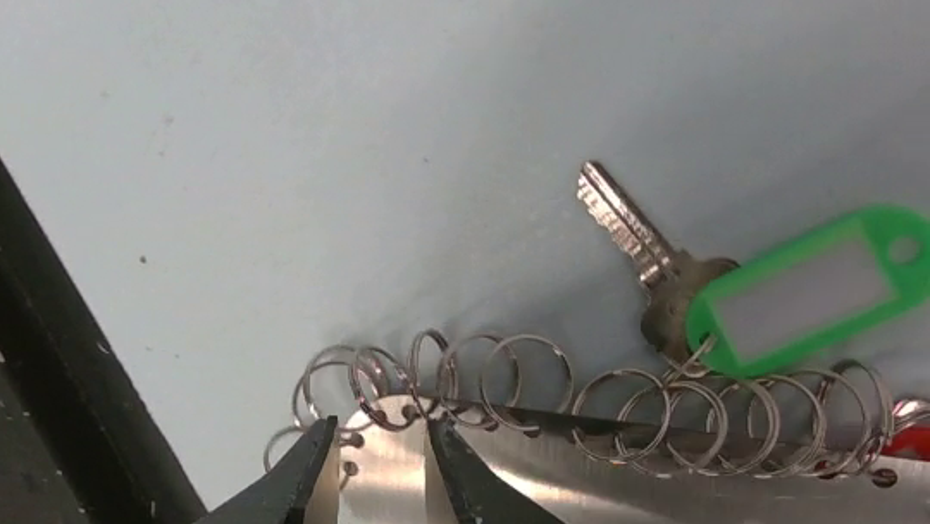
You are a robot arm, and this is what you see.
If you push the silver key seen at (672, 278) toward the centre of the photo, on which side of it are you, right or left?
right
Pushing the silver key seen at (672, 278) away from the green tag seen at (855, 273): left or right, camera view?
left
